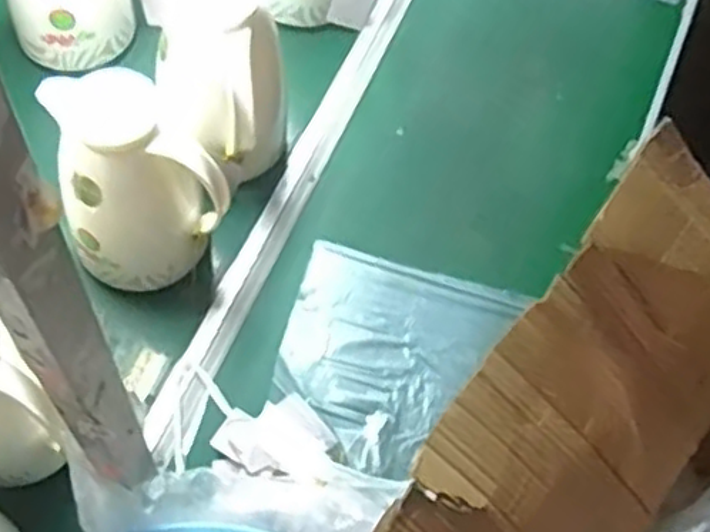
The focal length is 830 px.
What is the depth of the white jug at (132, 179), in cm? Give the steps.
Edge pixels: (114, 67), (164, 289)
True size ≈ 23.1 cm
Size in the image = √((164 − 114)² + (289 − 67)²) = 228 px
Depth = focal length × true size / size in the image = 830 × 23.1 / 228 = 84.1 cm
